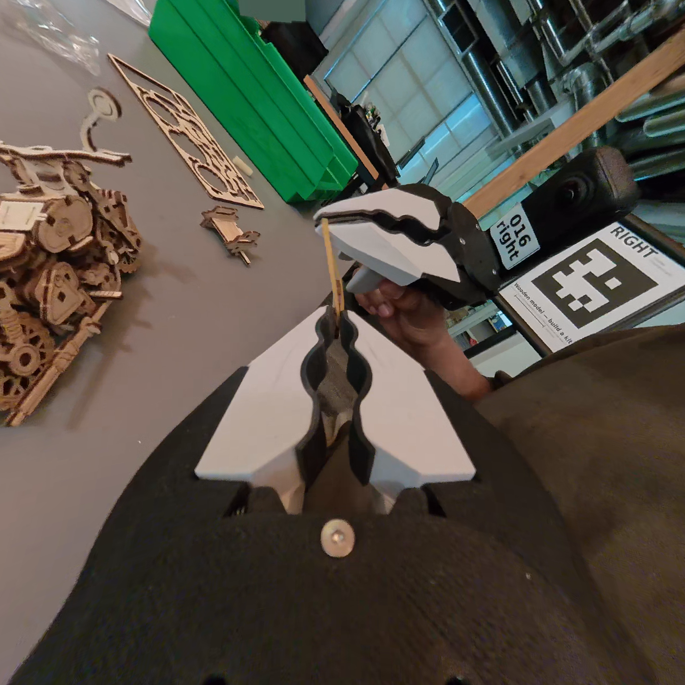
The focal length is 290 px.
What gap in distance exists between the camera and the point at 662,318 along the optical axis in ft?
7.273

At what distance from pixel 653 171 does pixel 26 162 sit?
13.364 feet

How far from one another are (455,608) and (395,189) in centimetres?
19.0

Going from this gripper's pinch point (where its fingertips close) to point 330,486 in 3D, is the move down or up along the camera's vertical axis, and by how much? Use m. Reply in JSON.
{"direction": "down", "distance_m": 0.117}

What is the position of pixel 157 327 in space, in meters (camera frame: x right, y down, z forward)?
(-0.107, -0.009, 0.166)

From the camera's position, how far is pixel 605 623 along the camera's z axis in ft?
0.145

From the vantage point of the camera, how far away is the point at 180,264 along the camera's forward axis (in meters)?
0.205

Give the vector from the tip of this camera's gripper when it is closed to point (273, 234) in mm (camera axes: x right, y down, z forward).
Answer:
(-83, -116, 193)

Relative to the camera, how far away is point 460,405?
0.082m

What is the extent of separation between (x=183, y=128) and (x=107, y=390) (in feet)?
1.036

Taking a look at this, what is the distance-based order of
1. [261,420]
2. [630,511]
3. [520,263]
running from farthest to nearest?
[520,263], [630,511], [261,420]

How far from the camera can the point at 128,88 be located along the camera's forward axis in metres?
0.273

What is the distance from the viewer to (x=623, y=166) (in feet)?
0.530

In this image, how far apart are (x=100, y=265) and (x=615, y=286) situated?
32.66 inches

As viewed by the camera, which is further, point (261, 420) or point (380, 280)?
point (380, 280)

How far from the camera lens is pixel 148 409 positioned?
0.139m

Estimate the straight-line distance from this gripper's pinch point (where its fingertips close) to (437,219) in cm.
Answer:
10.4

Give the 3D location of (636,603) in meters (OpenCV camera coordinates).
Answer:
(0.127, 0.113, 0.124)

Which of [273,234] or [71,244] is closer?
[71,244]

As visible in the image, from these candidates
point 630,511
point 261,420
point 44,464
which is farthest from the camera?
point 630,511

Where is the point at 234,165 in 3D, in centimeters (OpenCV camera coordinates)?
(-13.8, -22.6, 36.7)

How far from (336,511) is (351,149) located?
5.515 ft

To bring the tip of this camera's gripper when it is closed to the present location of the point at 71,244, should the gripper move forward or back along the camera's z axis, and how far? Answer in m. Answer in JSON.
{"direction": "back", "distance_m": 0.036}

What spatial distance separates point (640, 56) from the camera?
2.631m

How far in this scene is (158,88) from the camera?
1.051 feet

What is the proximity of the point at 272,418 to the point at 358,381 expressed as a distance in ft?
0.126

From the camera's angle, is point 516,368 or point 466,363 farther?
point 516,368
